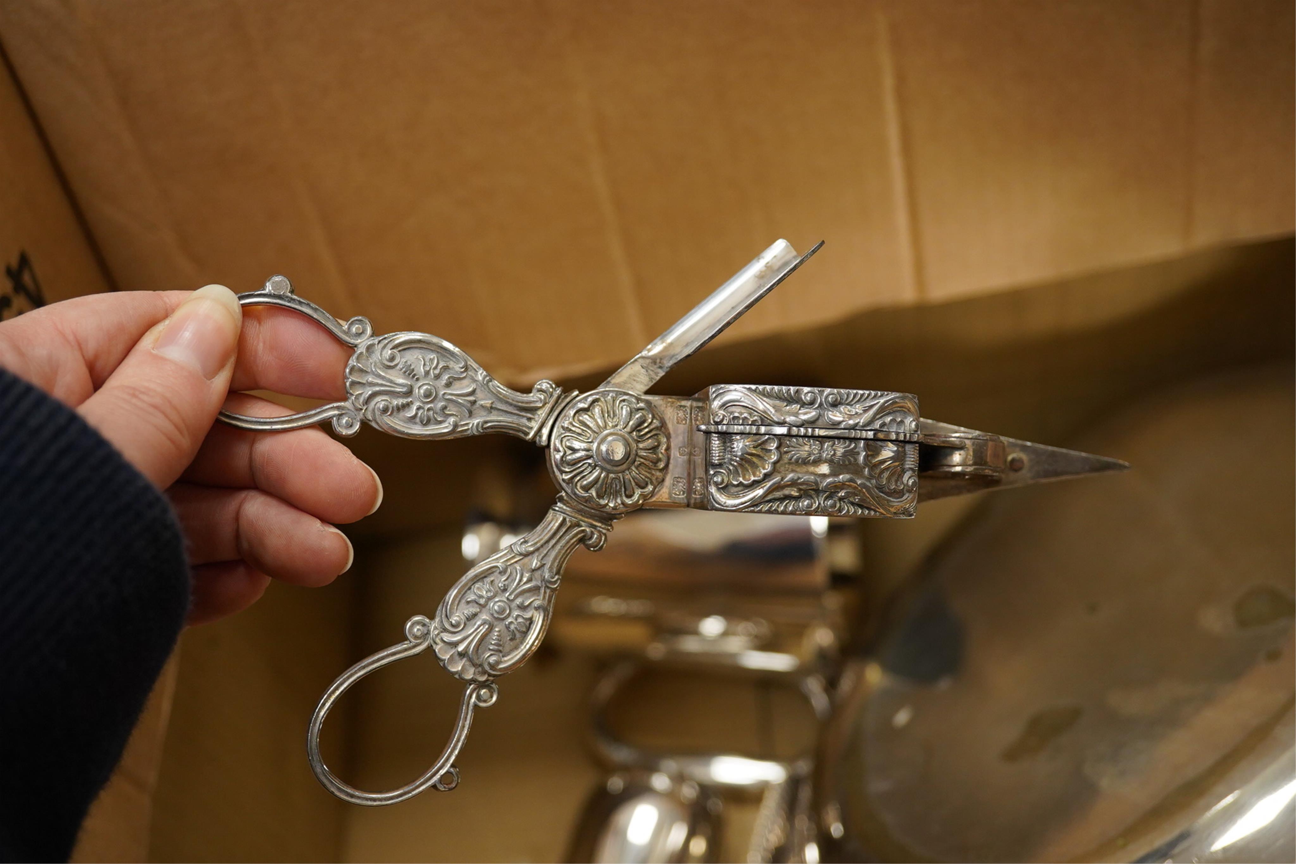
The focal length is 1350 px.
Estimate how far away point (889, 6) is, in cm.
30.8
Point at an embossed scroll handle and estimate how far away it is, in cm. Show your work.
Position in the image: (407, 385)
Opposite edges: (239, 299), (547, 421)
Size in pixels = √((547 − 239)² + (421 − 299)²) = 331 px
Real size ≈ 6.2 cm
Distance = focal length × real size ÷ size in pixels = 1350 × 6.2 ÷ 331 = 25.3 cm
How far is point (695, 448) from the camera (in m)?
0.252
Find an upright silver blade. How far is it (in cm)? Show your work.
Position in the image: (710, 317)
Opposite edges: (601, 385), (822, 242)
Size in pixels = √((822 − 601)² + (385 − 242)²) = 263 px
Real size ≈ 5.0 cm
Distance = focal length × real size ÷ size in pixels = 1350 × 5.0 ÷ 263 = 25.7 cm
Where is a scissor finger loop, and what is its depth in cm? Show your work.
Position in the image: (447, 755)
Opposite edges: (333, 793), (475, 681)
Size in pixels = √((475 − 333)² + (793 − 681)²) = 181 px
Real size ≈ 3.3 cm
Distance = focal length × real size ÷ size in pixels = 1350 × 3.3 ÷ 181 = 24.6 cm
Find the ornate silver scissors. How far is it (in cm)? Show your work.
Position in the image: (635, 473)
Opposite edges: (227, 421), (1115, 460)
Size in pixels = √((1115 − 227)² + (460 − 421)²) = 889 px
Real size ≈ 16.5 cm
Distance = focal length × real size ÷ size in pixels = 1350 × 16.5 ÷ 889 = 25.1 cm
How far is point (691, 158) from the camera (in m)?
0.330
